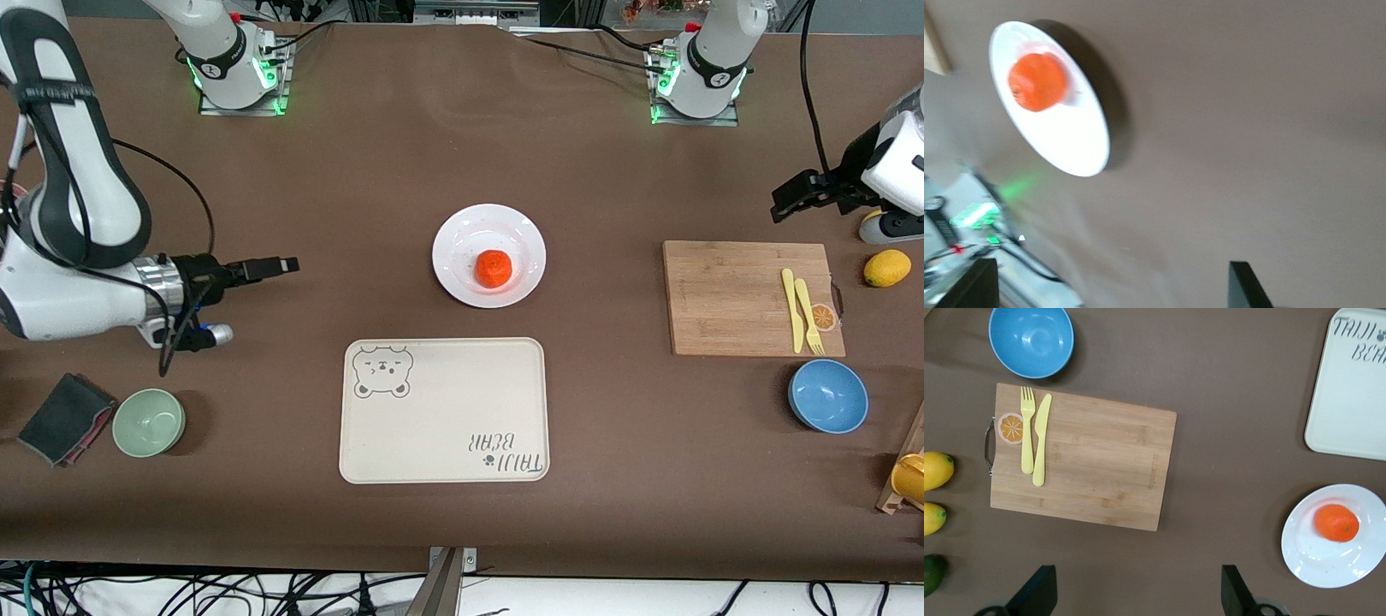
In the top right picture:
### What's the along-axis gap between the gripper tips and the plate @ (1078, 143)?
Looks like 386 millimetres.

### Project the fingertip-to-orange @ (1038, 81) vector onto the approach axis: how long is it?
Looks like 316 millimetres.

### Is the gripper more to the left than the orange @ (1038, 81) is? Yes or no?
No.

### Relative to my gripper, is the plate @ (1078, 143) on the left or the right?
It's left for the plate @ (1078, 143).

